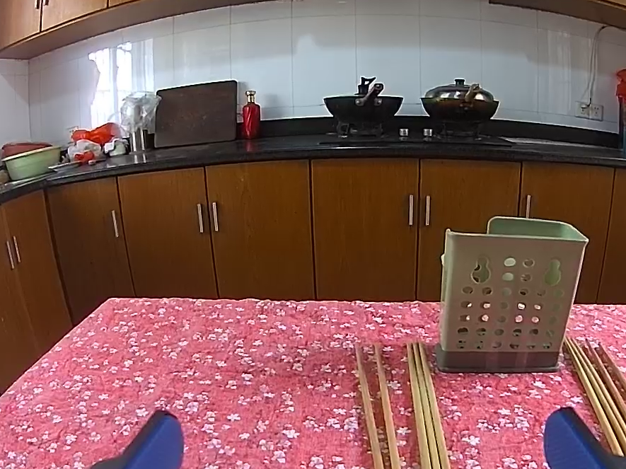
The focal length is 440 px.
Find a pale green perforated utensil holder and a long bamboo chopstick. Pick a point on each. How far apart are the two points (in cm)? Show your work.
Pale green perforated utensil holder: at (511, 281), depth ≈ 37.8 cm
Long bamboo chopstick: at (369, 418), depth ≈ 35.3 cm
Difference in the image plane ≈ 17.2 cm
Depth difference = 37.8 - 35.3 = 2.5 cm
Distance = sqrt(difference in the image plane^2 + depth difference^2) = sqrt(17.2^2 + 2.5^2) = 17.4 cm
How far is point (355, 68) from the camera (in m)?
1.80
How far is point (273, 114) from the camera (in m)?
1.88
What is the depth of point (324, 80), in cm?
182.3
